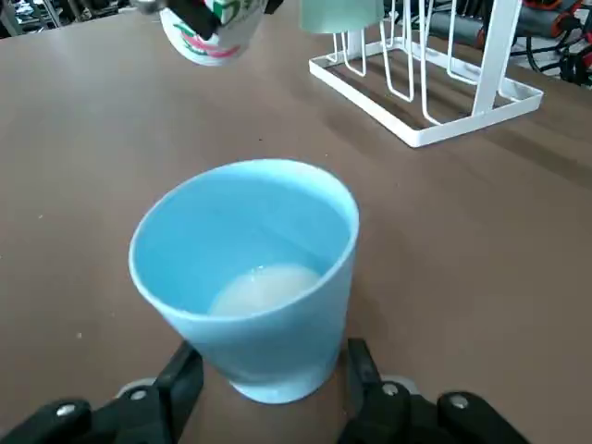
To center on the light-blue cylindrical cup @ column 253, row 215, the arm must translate left.
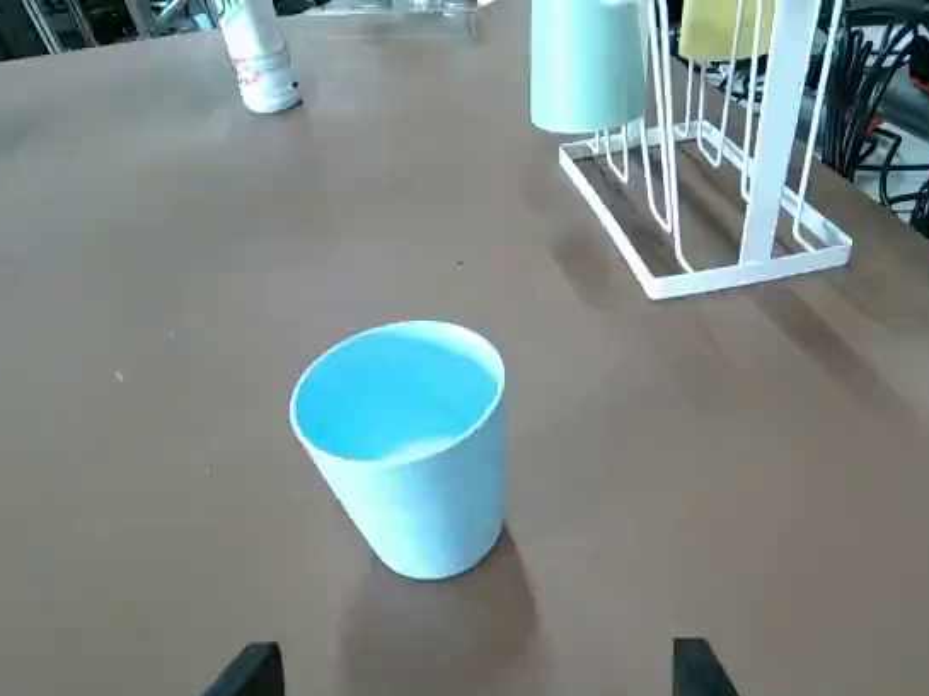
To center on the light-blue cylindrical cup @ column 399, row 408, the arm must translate left.
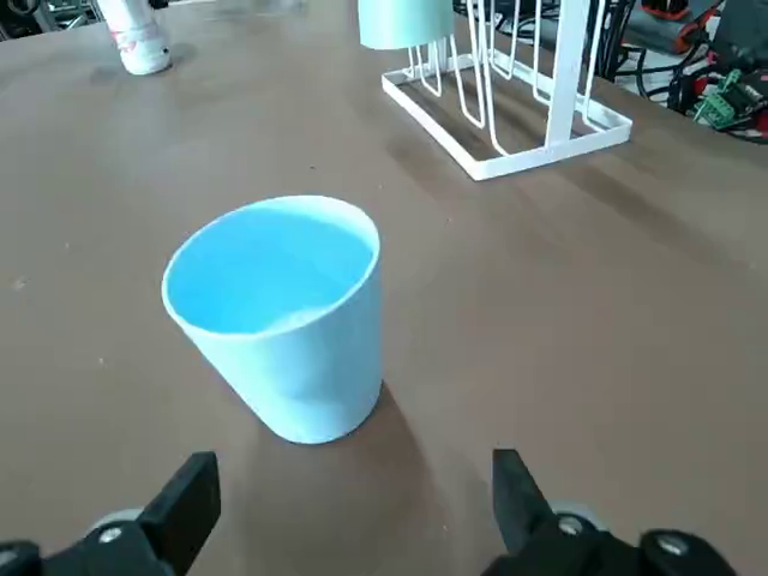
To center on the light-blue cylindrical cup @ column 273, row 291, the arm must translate left.
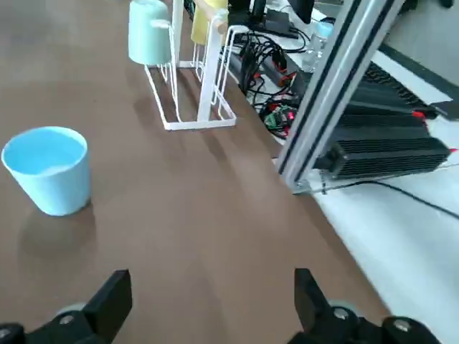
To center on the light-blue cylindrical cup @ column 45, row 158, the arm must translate left.
